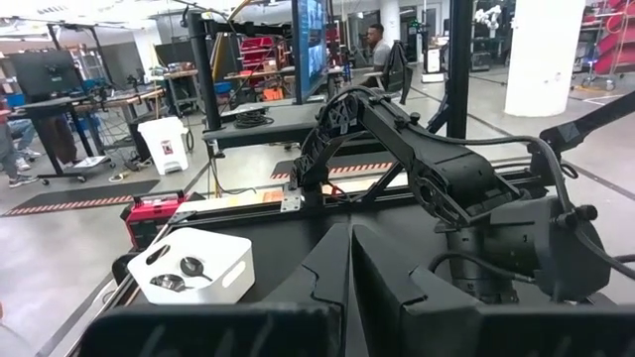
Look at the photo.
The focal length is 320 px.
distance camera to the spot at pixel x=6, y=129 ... 11 ft
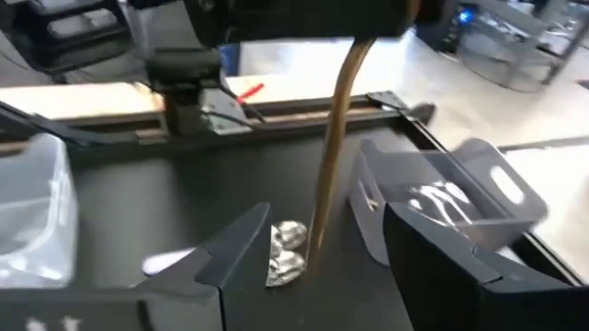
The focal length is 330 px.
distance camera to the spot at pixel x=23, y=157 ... 1 ft
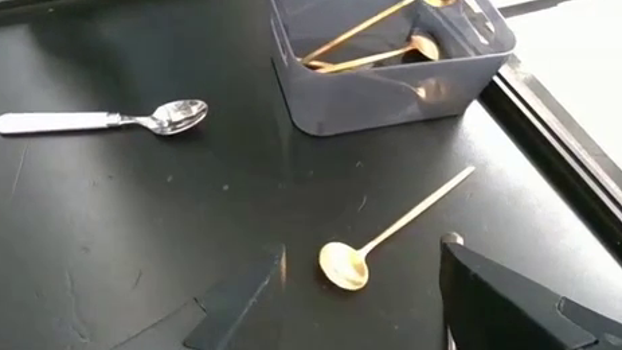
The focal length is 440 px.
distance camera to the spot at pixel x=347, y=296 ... 1 ft
